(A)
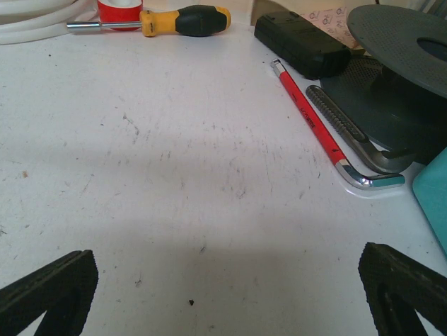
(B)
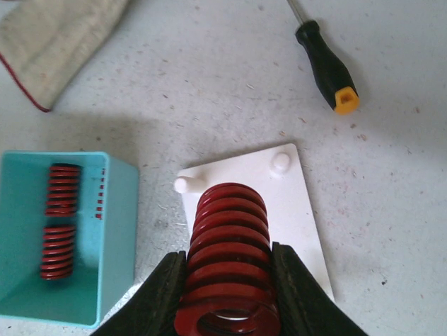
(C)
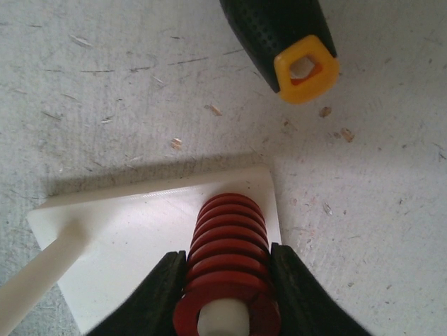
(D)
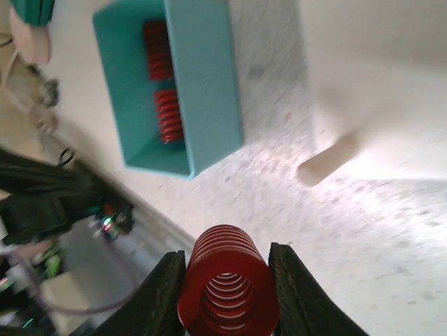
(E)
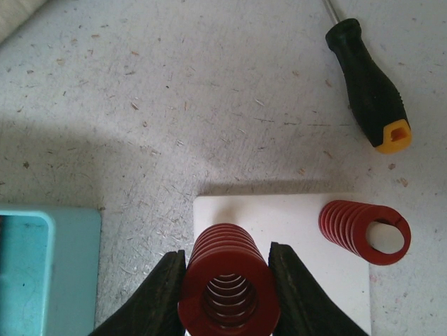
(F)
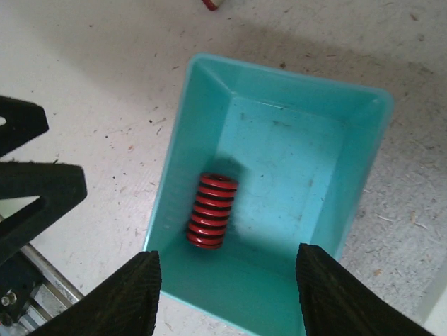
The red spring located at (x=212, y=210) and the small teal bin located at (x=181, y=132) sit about 6.4 centimetres from each other.
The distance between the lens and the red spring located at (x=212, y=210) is 19.9 centimetres.
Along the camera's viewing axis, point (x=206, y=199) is 19.9 centimetres out.
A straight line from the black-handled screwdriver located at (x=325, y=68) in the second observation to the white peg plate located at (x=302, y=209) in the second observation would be 13.3 centimetres long.
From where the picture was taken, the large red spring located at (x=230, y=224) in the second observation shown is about 9.6 centimetres away.
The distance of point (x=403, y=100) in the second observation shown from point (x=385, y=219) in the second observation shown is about 11.6 centimetres.
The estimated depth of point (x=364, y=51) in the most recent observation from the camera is 19.2 centimetres.
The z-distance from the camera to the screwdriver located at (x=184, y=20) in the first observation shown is 31.5 centimetres.
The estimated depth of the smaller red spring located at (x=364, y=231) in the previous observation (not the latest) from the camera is 14.1 centimetres.
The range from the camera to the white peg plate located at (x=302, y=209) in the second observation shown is 26.5 centimetres.
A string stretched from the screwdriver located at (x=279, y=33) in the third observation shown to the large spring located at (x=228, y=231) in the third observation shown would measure 6.6 centimetres.
